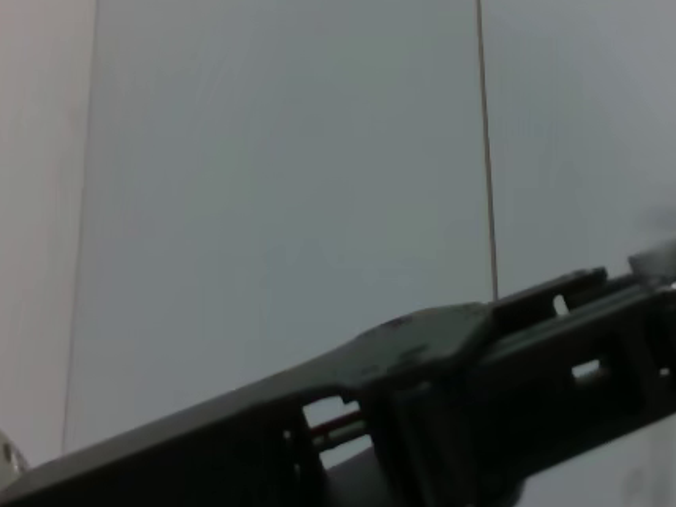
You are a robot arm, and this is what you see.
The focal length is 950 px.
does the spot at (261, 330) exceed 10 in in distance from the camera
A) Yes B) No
A) Yes
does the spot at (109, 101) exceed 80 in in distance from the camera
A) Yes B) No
B) No
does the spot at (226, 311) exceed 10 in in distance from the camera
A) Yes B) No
A) Yes
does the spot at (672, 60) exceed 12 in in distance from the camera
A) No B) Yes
B) Yes
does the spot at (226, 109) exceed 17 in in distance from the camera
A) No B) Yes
B) Yes
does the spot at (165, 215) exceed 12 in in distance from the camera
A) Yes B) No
A) Yes
